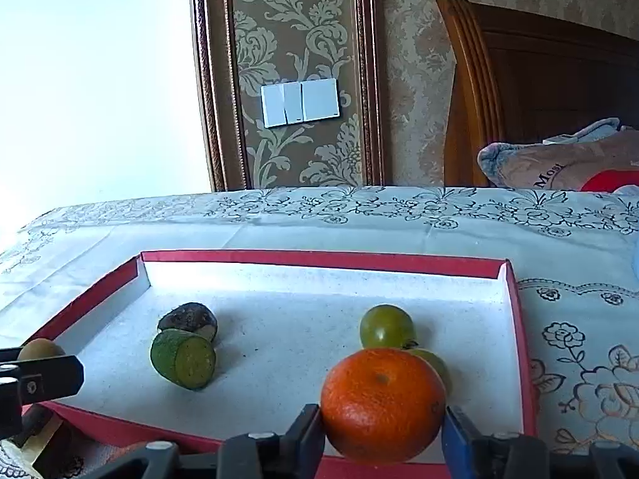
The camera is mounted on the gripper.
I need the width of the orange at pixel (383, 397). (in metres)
Around 0.037 metres across.
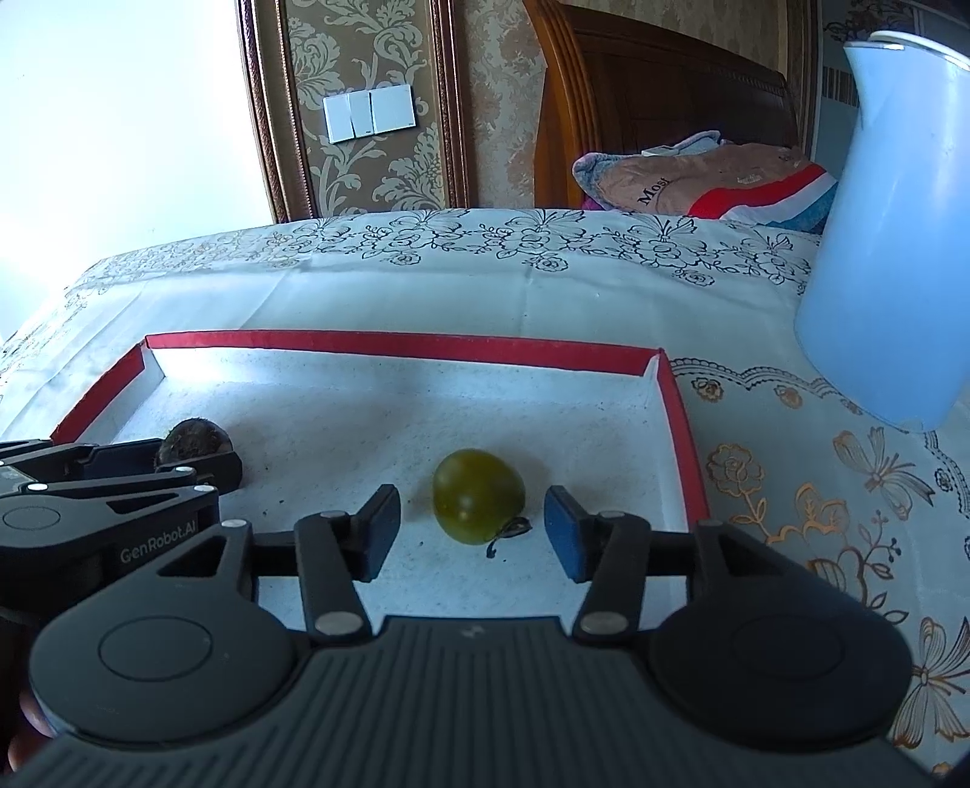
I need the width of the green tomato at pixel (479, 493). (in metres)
Around 0.033 metres across.
